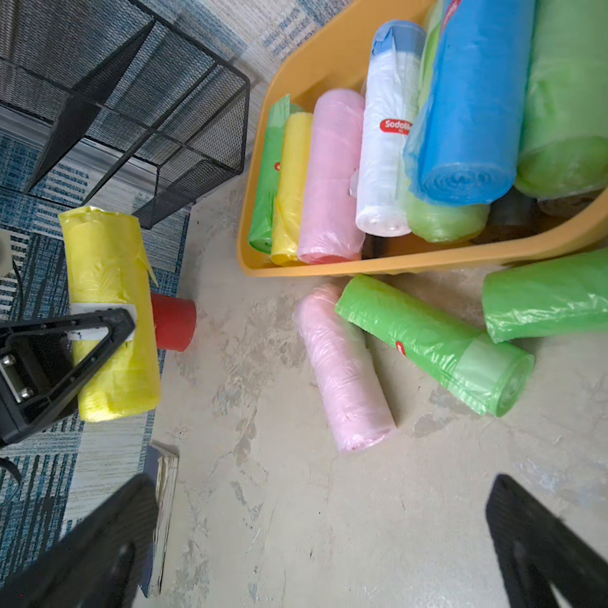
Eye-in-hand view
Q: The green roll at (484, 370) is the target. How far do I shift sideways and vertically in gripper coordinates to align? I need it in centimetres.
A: Go 9.9 centimetres right and 4.1 centimetres down.
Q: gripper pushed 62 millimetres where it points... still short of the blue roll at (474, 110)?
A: yes
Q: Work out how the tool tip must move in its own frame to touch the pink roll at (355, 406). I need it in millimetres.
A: The gripper should go 26 millimetres right, 106 millimetres down and 149 millimetres forward.
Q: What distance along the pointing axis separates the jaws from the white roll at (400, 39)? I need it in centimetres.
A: 24.5 centimetres more.
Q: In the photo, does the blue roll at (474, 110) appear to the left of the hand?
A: no
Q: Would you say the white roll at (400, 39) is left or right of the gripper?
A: Right, no doubt.
